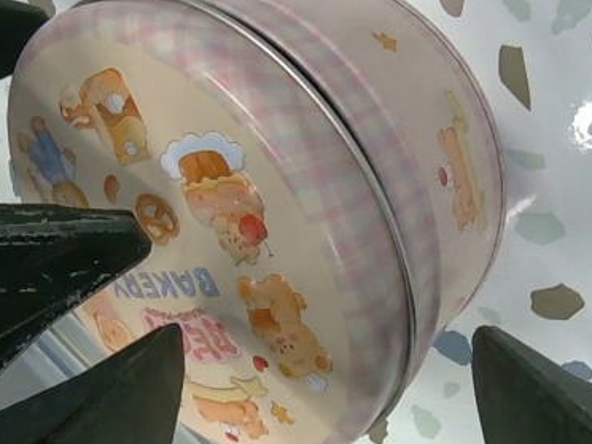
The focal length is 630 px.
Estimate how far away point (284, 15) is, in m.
0.14
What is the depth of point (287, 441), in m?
0.17
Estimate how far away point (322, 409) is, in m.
0.15
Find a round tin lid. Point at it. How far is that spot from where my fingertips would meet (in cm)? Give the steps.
Where the fingertips would meet: pixel (326, 341), depth ≈ 14.9 cm
Round tin lid: pixel (148, 109), depth ≈ 13.5 cm
Ahead = object depth - fingertip depth = 13.5 - 14.9 = -1.4 cm
Right of the fingertips ≈ -3.8 cm
Down from the fingertips ≈ -5.2 cm
Distance = sqrt(ahead^2 + right^2 + down^2) = sqrt((-1.4)^2 + (-3.8)^2 + (-5.2)^2) = 6.6 cm
